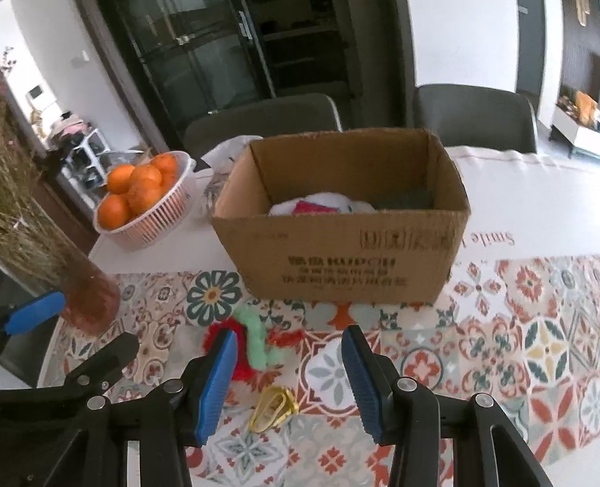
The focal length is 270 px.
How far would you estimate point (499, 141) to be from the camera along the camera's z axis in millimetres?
506

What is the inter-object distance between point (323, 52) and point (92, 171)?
2.58m

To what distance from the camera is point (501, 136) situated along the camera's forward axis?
0.50 meters

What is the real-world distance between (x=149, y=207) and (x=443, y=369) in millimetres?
511

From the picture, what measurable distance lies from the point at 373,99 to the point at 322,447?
1.66 metres

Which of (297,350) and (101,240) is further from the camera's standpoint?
(101,240)

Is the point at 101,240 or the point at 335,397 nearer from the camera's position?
the point at 335,397

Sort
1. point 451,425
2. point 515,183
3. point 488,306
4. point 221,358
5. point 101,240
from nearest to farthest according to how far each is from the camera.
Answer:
1. point 451,425
2. point 221,358
3. point 488,306
4. point 515,183
5. point 101,240

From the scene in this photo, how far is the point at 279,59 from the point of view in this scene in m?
2.59

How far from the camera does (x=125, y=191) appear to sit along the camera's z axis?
52.3cm

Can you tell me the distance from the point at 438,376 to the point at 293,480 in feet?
0.63

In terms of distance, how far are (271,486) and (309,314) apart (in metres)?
0.21

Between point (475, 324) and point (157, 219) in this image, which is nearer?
point (475, 324)

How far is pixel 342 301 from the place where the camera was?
13.06 inches

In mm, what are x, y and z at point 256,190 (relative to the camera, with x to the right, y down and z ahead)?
(-58, -72, 361)

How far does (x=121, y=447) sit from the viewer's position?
0.05m

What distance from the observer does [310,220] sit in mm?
224

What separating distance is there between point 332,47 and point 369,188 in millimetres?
2970

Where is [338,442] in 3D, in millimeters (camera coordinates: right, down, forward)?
(42, 204, 225)

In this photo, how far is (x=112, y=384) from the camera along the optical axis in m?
0.10

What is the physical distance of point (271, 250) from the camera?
0.26 meters

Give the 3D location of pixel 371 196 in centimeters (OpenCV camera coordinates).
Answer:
(10.0, -6.6, 37.0)

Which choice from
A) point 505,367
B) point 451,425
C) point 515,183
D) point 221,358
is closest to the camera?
point 451,425
